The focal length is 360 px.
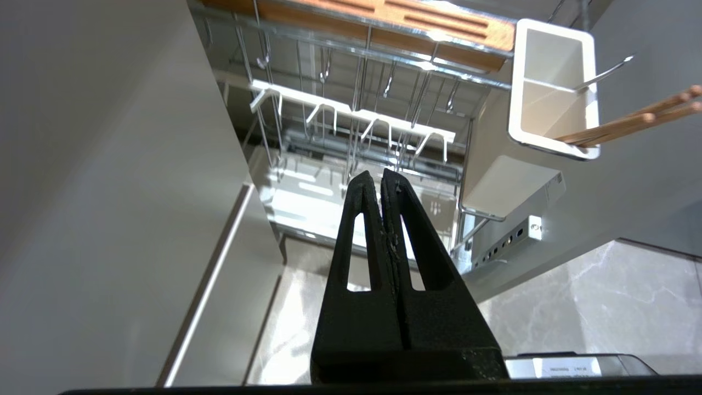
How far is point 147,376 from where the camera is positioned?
0.998 ft

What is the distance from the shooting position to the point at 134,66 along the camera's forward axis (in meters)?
0.196

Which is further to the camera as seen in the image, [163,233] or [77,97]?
[163,233]

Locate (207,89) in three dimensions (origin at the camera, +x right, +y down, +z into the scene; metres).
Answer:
(-0.112, -0.090, 0.280)

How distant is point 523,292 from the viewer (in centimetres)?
84.2

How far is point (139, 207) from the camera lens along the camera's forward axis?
23.4 centimetres

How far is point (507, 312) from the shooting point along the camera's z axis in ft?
2.690

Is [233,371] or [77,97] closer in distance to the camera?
[77,97]

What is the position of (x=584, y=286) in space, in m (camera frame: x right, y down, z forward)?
(0.567, 0.200, 0.850)

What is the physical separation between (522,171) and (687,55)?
16.2 centimetres

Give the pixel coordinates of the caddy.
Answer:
(554,90)

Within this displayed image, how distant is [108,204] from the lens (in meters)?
0.205

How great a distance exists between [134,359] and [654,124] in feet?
1.382

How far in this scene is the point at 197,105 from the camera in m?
0.273

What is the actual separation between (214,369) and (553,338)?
729 mm

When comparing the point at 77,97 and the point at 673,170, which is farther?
the point at 673,170

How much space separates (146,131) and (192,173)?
7.1cm

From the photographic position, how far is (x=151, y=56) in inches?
8.18
